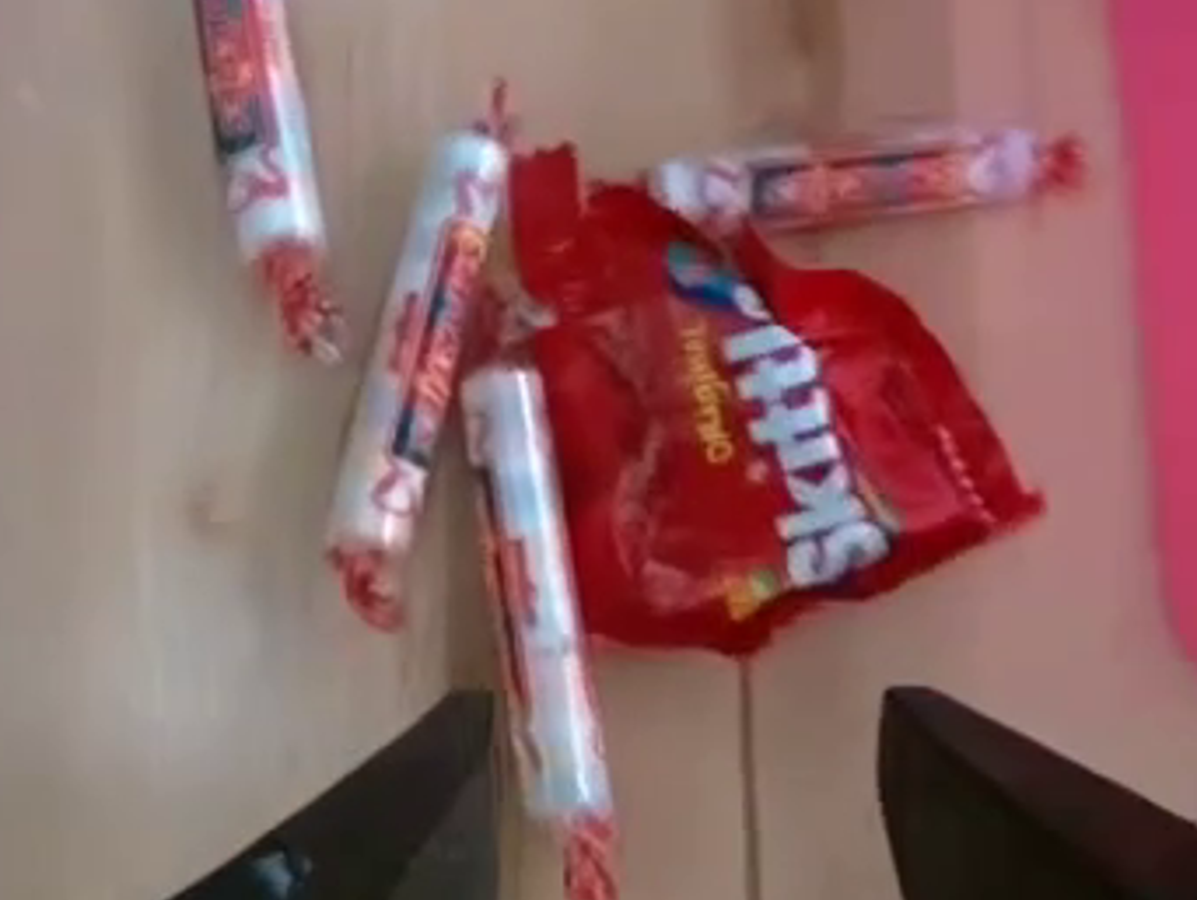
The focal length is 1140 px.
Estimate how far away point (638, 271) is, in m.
0.162
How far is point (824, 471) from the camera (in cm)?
15.9
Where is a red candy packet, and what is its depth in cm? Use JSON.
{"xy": [785, 471], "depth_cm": 15.9}
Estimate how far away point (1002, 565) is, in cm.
18.4
